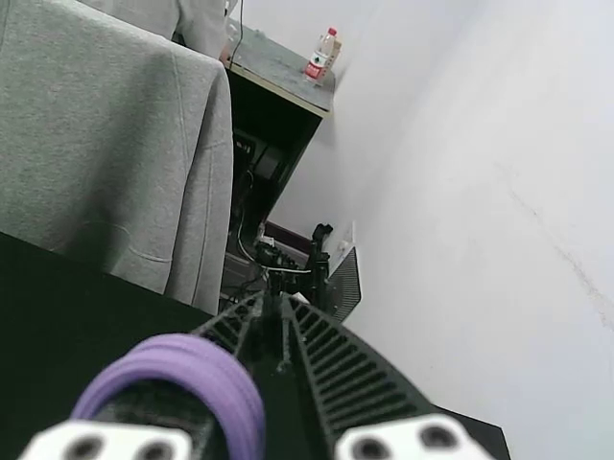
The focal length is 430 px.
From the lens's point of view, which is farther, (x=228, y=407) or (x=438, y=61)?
(x=438, y=61)

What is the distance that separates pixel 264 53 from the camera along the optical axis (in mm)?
1538

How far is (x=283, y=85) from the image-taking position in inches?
54.37

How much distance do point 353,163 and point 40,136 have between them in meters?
1.29

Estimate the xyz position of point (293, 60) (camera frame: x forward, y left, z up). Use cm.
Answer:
(164.0, 3.1, 62.5)

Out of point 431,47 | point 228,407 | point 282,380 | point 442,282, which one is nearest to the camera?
point 228,407

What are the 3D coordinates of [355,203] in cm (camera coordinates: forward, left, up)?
(174.4, -21.9, 9.0)

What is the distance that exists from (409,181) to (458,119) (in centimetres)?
23.4

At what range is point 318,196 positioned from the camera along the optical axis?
1.87 meters

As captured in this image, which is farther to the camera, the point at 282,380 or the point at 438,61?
the point at 438,61

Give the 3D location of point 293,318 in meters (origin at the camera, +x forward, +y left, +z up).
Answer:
(0.129, 0.002, -0.028)

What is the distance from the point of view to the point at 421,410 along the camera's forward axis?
89mm

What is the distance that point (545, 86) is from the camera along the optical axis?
87.7 centimetres

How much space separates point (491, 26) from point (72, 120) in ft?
3.65

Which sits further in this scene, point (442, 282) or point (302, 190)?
point (302, 190)

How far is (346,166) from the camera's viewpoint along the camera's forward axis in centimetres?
176.7

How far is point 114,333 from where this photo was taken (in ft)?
1.50

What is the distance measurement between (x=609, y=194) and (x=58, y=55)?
79.1 centimetres

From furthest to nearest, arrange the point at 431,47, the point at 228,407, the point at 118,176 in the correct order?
the point at 431,47 > the point at 118,176 > the point at 228,407

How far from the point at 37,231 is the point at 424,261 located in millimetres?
811

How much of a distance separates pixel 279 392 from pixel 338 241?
1.28 metres

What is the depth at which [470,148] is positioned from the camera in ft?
3.49

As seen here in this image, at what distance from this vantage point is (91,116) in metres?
0.61
